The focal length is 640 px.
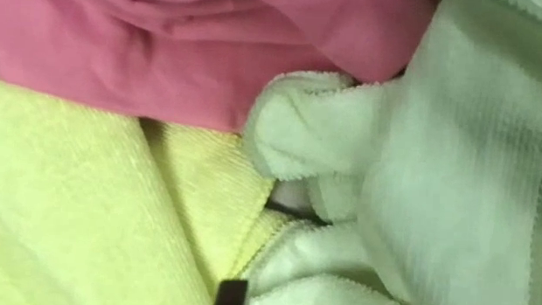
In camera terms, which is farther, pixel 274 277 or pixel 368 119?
pixel 274 277

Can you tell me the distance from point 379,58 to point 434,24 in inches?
1.07

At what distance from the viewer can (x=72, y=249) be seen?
0.779ft

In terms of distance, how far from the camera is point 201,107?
0.831 feet

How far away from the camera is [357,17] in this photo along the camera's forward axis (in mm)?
223

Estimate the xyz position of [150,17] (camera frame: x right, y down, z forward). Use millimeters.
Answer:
(-40, -45, 221)

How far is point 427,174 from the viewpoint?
20.8 cm

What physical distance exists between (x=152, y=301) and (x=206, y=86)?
3.35 inches

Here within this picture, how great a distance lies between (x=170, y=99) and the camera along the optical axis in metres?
0.25

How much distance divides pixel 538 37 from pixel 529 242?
0.06 m

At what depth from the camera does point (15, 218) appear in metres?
0.24

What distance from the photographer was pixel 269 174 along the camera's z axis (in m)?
0.24

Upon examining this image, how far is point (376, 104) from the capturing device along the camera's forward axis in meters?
0.23

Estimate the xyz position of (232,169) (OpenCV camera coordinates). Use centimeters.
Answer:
(-1.5, 0.7, 25.6)

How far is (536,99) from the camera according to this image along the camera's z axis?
19.4 cm

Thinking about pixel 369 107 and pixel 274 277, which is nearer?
pixel 369 107

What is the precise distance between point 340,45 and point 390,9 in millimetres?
21

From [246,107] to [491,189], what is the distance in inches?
3.98

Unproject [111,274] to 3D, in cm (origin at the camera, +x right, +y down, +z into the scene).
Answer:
(-5.9, 4.5, 23.6)

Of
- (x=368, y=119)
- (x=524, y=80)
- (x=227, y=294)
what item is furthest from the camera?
(x=368, y=119)

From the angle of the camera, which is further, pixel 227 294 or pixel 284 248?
pixel 284 248

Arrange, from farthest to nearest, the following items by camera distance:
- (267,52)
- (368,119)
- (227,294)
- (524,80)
(267,52)
(368,119)
(524,80)
(227,294)

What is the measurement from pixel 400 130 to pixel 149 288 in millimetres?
108
